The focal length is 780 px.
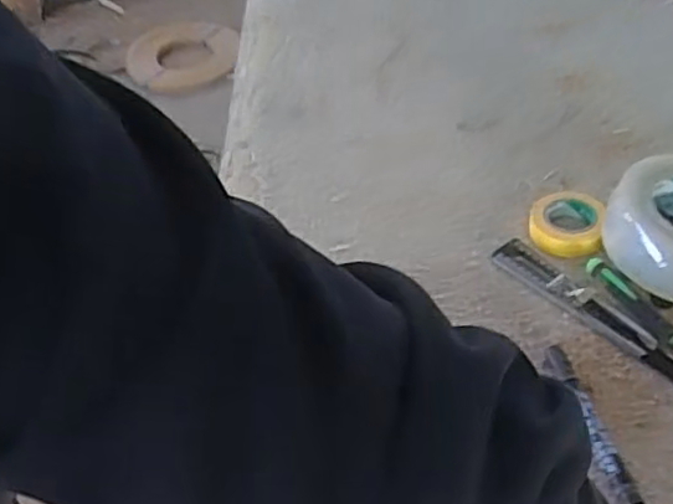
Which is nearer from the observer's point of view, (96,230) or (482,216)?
(96,230)

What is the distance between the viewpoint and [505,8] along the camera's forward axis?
95.0 centimetres

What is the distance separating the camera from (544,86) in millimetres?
830

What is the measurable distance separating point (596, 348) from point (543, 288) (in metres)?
0.067

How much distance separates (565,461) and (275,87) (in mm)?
694

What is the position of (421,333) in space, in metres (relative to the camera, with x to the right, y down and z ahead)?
(0.029, 0.027, 0.259)

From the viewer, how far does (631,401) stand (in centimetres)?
52.9

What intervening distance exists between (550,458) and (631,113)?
2.038 ft

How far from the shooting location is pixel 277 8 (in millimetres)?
991

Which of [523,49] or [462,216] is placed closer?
[462,216]

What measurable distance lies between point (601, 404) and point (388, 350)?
1.108 ft

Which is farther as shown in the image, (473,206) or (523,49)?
(523,49)

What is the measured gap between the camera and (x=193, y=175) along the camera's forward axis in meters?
0.226

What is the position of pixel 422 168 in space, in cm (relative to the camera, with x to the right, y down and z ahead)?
(8.4, -8.0, 75.9)

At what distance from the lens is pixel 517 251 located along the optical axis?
2.090ft

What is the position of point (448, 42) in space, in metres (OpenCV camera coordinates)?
(0.123, -0.225, 0.860)

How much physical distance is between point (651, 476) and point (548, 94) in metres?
0.454

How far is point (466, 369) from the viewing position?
0.250 m

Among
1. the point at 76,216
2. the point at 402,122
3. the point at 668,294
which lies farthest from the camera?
the point at 402,122

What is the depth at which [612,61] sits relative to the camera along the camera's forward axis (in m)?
0.860

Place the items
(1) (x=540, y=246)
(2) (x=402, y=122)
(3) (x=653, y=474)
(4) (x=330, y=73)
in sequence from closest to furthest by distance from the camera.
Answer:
(3) (x=653, y=474), (1) (x=540, y=246), (2) (x=402, y=122), (4) (x=330, y=73)

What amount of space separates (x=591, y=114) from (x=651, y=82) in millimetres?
88

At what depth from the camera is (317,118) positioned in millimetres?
828
